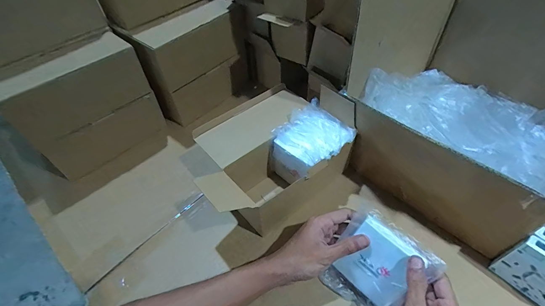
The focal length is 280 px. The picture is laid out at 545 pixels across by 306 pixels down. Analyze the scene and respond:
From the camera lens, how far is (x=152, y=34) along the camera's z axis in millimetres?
540

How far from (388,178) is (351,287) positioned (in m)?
0.189

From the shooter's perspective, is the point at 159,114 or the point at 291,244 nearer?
the point at 291,244

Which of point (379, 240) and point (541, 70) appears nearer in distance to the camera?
point (379, 240)

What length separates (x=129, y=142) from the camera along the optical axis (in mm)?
561

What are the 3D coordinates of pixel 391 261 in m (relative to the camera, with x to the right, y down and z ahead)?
(0.150, 0.137, 0.351)

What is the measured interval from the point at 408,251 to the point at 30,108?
565 millimetres

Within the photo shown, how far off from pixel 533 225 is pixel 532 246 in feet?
0.107

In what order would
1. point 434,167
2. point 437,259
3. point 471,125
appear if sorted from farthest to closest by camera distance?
point 471,125 > point 434,167 > point 437,259

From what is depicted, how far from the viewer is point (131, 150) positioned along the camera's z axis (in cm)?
56.4

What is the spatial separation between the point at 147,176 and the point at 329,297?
0.387 meters

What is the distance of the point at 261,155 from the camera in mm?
478

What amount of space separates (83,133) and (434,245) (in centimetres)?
61.3

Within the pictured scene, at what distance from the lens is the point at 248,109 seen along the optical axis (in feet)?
1.694

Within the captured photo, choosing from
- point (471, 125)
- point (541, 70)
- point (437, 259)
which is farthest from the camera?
point (541, 70)

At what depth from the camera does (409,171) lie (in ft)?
1.418

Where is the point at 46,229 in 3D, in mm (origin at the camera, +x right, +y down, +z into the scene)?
(-368, 124, 455)

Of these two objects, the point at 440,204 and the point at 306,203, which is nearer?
the point at 440,204

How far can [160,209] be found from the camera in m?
0.498

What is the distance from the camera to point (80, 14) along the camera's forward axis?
564mm

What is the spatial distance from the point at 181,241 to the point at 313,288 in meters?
0.218

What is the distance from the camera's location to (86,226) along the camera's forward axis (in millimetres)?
469

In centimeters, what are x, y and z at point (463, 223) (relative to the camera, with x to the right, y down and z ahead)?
(27.6, 10.3, 40.4)
